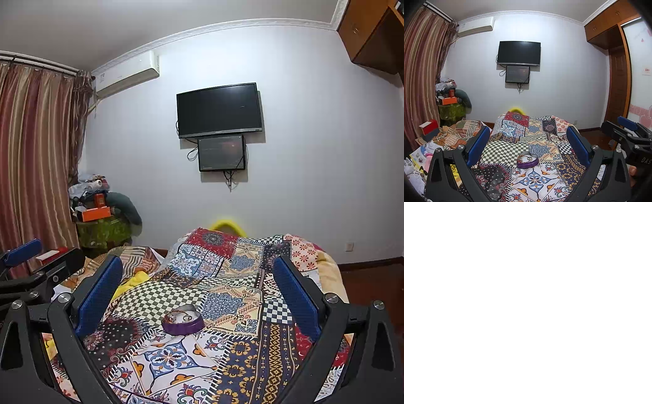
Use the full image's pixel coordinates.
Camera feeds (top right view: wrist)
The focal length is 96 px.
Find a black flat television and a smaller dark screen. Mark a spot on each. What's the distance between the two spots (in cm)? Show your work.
Black flat television: at (519, 52), depth ≈ 147.0 cm
Smaller dark screen: at (517, 74), depth ≈ 152.6 cm
Gap in the image plane ≈ 37.6 cm
Depth gap = 152.6 - 147.0 = 5.6 cm
Total distance = sqrt(gap in the image plane^2 + depth gap^2) = sqrt(37.6^2 + 5.6^2) = 38.0 cm
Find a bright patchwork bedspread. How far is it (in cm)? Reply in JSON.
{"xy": [532, 139], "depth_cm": 61.7}
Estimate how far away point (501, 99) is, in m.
1.659
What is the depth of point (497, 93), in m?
1.638
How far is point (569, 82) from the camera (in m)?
1.665
